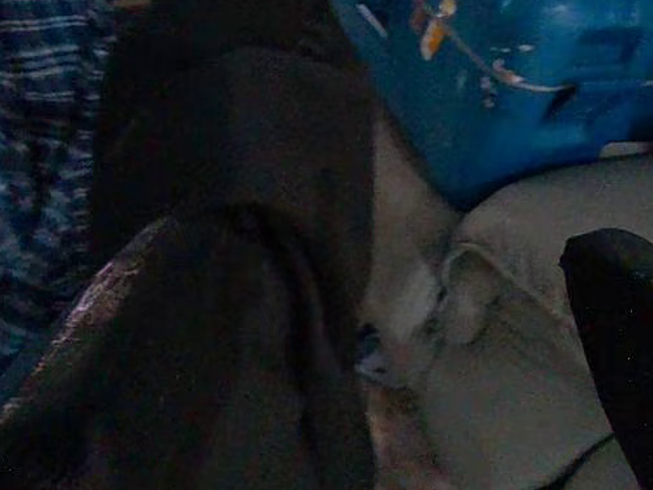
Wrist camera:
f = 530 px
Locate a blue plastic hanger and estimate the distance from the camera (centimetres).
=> No blue plastic hanger in this image.
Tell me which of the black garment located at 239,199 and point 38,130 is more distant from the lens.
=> point 38,130
